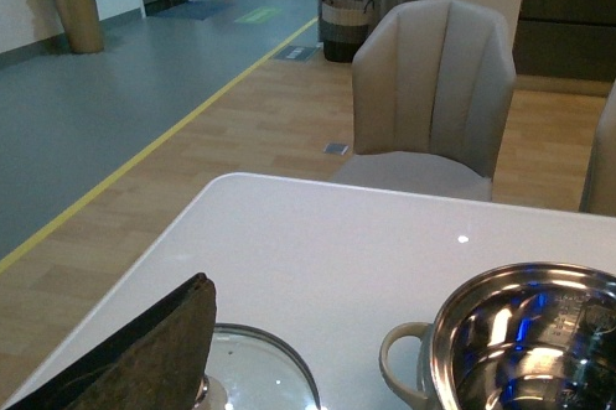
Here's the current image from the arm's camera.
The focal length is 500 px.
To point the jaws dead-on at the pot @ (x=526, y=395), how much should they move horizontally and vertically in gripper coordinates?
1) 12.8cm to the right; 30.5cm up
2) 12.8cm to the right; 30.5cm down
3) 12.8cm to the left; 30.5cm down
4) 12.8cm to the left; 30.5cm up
2
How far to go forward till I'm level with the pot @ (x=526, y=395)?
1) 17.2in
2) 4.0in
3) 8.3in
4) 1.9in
3
